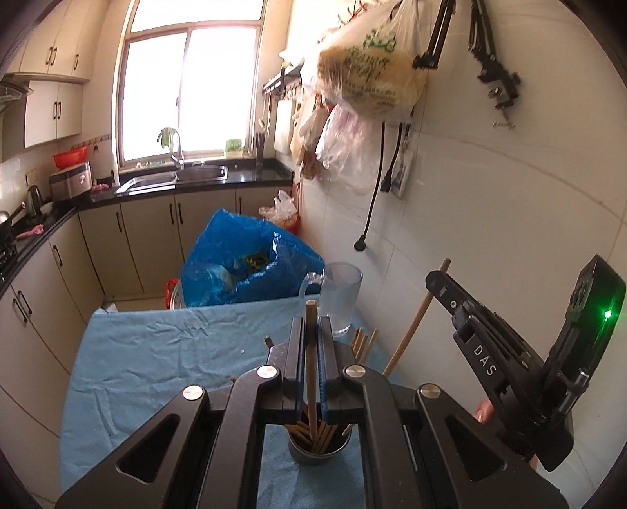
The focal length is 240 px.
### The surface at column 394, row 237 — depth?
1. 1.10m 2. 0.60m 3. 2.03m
2.

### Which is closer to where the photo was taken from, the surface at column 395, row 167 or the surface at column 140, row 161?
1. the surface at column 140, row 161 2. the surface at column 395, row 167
2.

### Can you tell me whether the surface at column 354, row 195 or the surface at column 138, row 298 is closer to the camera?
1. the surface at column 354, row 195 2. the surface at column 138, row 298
1.

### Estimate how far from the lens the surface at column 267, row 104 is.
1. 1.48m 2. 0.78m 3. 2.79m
1.

